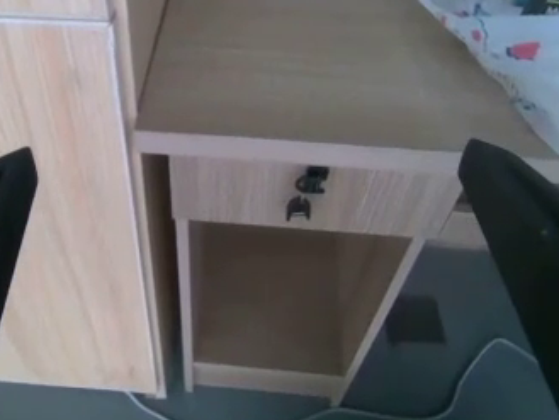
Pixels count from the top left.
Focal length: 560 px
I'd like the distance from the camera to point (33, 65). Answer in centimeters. 41.8 centimeters
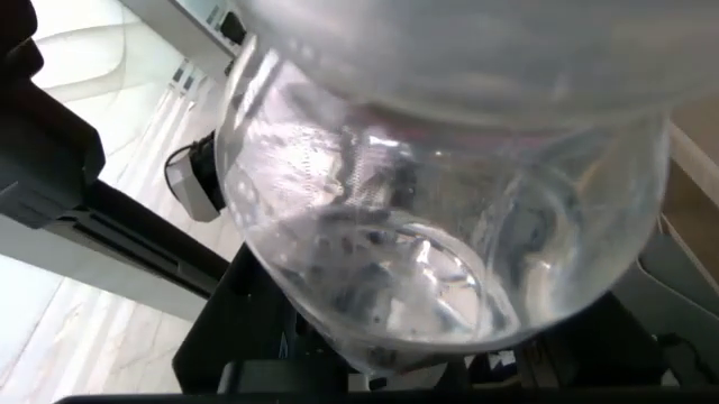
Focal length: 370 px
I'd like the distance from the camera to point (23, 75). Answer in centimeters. 21.9 centimeters
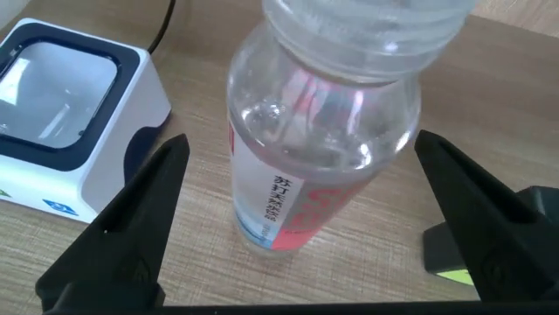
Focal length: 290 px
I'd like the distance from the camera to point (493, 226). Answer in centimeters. 7.5 centimeters
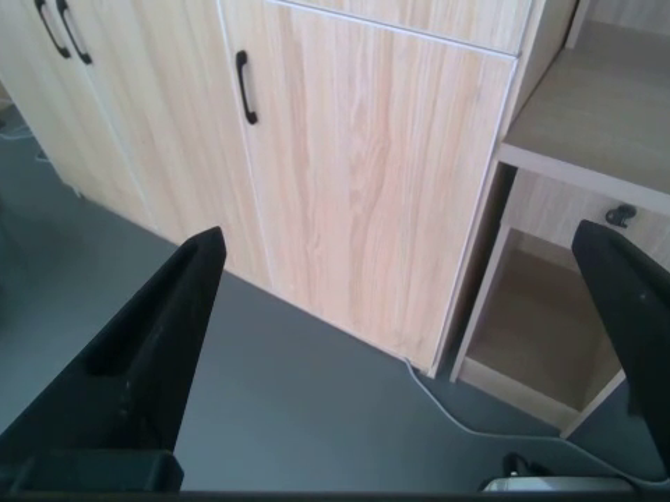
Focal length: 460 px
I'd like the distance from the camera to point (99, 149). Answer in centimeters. 110.6 centimeters
